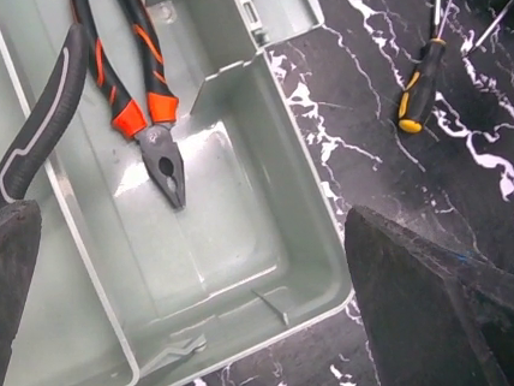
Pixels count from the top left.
Depth-wise, along the approach, the grey-handled pliers at pixel x=21, y=160 lies in front of the fingers by 6.9 cm.
Relative to the camera, the red-handled pliers at pixel x=161, y=107 sits at a depth of 40.4 cm.
Seen from the wrist camera, the red-handled pliers at pixel x=161, y=107 is offset from the fingertips by 2.6 cm to the left.
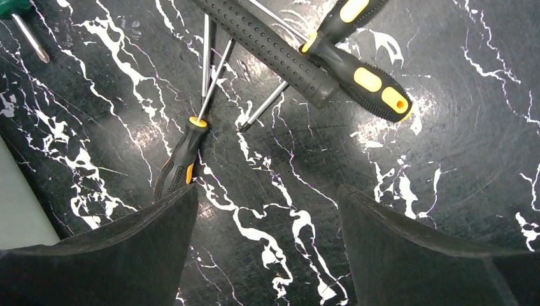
Depth-wise, along the approach, the small screwdriver at pixel x=178, y=160 lies in front of the fingers by 5.8 cm.
Relative to the camera, the long black ribbed handle at pixel x=270, y=48 sits at a depth of 17.3 cm.
Seen from the wrist camera, the small screwdriver at pixel x=178, y=160 is offset from the fingertips by 7.0 cm to the left.
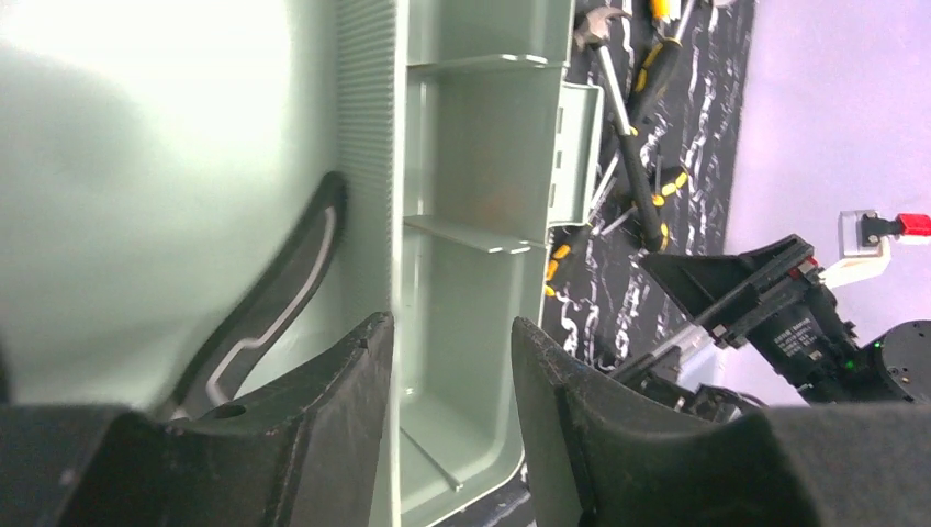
Depth-wise, along the approach, the divided tray at pixel x=472, y=275 lies in front of the fingers by 12.5 cm.
Seen from the wrist camera, the divided tray at pixel x=472, y=275 is offset from the fingertips by 1.3 cm to the right.
